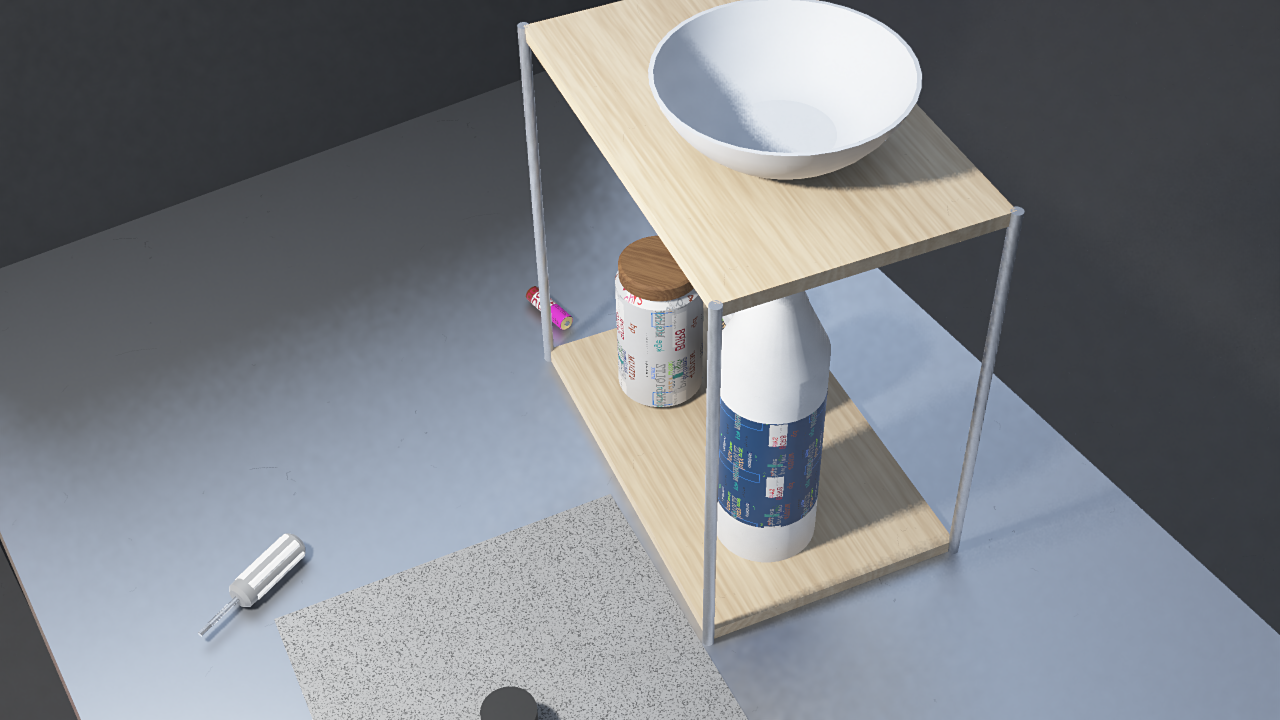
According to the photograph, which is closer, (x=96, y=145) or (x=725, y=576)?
(x=725, y=576)

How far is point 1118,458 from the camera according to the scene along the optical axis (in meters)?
2.525

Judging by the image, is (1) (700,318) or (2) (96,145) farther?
(2) (96,145)

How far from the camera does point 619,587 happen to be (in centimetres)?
119.3

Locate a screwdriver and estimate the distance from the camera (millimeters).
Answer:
(262, 574), 1181 millimeters

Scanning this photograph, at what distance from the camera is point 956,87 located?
3.227m

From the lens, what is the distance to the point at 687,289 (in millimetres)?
1225

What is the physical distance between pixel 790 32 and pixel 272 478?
0.539 m

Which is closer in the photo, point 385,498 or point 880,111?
point 880,111

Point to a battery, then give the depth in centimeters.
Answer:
[556,309], 138.7 centimeters

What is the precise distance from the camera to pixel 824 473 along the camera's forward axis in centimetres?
125.5

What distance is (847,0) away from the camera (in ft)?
11.339

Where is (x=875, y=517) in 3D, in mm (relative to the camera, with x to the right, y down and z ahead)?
(178, 119, 1223)

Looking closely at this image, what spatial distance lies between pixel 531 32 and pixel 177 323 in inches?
18.51

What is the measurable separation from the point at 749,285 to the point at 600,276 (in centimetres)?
51.0

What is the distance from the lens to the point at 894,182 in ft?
3.292

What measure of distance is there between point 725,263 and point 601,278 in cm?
49.1

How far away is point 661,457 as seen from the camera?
127.0 cm

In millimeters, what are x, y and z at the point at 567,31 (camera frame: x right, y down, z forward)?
(-51, -229, 1128)
